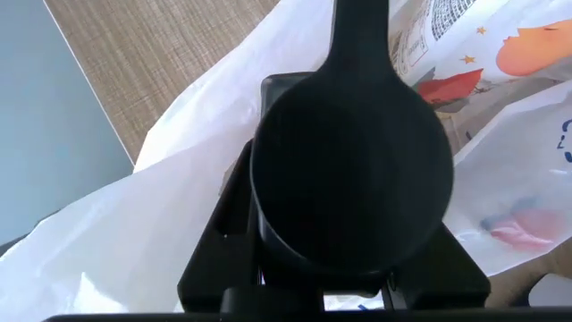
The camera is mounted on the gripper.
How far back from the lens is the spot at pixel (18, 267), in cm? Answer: around 15.4 centimeters
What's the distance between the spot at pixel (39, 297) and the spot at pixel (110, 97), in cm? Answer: around 11.9 centimeters
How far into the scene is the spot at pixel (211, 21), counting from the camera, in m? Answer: around 0.190 meters
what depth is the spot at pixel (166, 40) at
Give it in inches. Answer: around 7.4 inches
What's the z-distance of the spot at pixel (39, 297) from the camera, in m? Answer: around 0.155 meters
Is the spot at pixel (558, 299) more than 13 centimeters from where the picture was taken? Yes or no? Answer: yes
